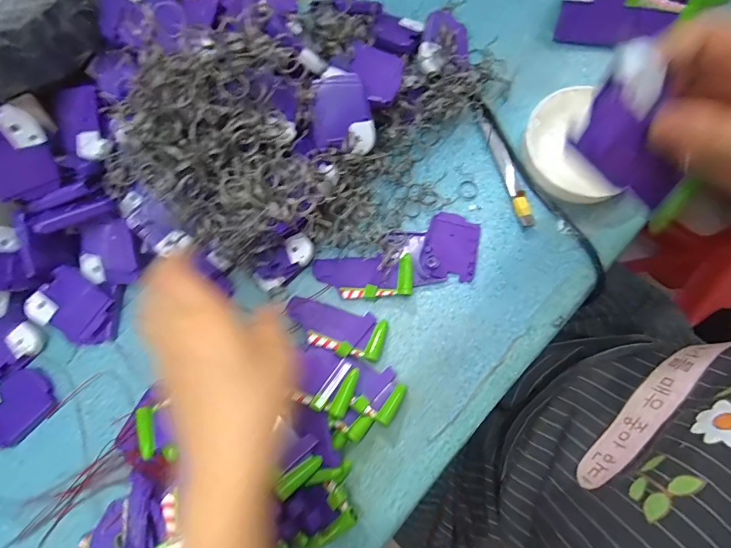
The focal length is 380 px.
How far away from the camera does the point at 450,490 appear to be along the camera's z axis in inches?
16.42

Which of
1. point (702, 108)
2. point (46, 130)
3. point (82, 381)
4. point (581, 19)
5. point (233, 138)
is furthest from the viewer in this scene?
point (581, 19)

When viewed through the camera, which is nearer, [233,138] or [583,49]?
[233,138]

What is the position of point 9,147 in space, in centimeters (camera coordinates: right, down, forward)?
(-25.9, -9.2, 27.6)

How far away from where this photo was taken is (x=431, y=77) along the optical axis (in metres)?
0.351

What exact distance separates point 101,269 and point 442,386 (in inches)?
12.48

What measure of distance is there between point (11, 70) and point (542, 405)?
1.664ft

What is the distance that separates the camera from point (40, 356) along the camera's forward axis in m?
0.336

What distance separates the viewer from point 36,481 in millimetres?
312

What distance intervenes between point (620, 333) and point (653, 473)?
255mm

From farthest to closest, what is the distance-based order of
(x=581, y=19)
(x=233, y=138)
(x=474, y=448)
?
1. (x=474, y=448)
2. (x=581, y=19)
3. (x=233, y=138)

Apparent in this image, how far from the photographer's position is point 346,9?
1.101 ft

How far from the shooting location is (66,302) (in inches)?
12.95

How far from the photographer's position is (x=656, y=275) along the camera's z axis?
3.352 feet

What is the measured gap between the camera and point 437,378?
32.7cm

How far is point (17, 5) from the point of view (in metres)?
0.224

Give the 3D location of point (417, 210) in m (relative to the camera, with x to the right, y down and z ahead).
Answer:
(0.050, -0.062, 0.364)

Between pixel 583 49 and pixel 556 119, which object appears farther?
pixel 583 49

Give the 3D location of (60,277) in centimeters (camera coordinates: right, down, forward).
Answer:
(-26.6, 0.3, 32.9)

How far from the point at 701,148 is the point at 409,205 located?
21.4cm

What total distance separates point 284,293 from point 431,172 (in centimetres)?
18.1

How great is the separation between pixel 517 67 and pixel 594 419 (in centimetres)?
33.4

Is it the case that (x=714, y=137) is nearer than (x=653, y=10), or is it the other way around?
(x=714, y=137)
